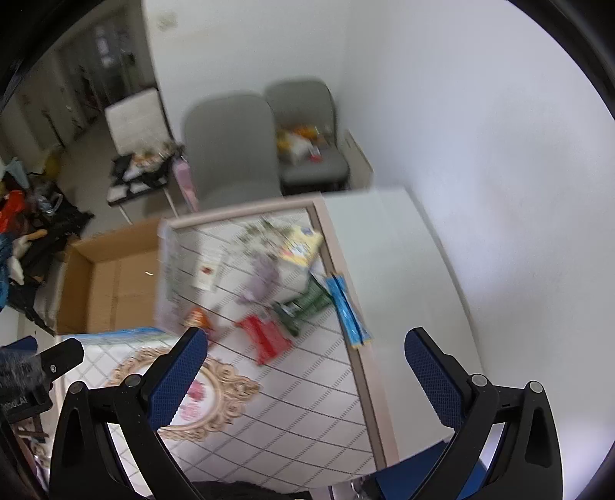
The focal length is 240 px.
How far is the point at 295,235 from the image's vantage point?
53.6cm

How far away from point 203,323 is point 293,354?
0.629 feet

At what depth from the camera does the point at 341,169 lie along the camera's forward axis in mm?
1168

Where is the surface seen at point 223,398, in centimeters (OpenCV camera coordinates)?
(-16.4, 27.5, 39.9)

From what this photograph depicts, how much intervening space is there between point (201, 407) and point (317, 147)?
1.266 meters

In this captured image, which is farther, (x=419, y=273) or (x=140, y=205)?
(x=140, y=205)

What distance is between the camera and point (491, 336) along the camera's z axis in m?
0.429

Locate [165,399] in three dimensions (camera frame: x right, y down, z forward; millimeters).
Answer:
(-53, 52, 67)

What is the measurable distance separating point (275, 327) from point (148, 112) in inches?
58.79

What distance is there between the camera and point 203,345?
0.105 metres

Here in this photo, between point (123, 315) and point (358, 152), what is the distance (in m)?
1.134

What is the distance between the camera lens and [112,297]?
18.13 inches

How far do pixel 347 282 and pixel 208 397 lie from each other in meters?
0.400

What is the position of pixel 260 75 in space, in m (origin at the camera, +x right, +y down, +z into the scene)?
(-0.242, -0.990, 0.959)

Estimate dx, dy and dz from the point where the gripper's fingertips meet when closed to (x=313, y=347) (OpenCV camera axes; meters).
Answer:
(0.016, 0.141, 0.337)

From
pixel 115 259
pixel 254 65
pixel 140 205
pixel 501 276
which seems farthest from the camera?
pixel 140 205

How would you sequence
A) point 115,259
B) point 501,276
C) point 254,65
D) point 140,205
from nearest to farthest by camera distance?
point 501,276
point 115,259
point 254,65
point 140,205

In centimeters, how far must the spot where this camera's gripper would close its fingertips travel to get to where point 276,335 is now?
34.1

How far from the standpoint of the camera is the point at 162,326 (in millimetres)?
365

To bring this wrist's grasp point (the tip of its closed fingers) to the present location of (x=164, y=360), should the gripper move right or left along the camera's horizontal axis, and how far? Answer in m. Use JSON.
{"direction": "left", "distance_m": 0.059}

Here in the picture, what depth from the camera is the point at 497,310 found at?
41.2 centimetres

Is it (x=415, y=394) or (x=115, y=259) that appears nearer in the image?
(x=415, y=394)

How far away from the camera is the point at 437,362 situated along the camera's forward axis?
78mm

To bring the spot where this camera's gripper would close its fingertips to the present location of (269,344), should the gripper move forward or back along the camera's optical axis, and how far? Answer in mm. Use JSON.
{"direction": "forward", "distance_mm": 307}

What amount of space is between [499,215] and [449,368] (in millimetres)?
503

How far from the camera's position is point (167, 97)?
91.3 centimetres
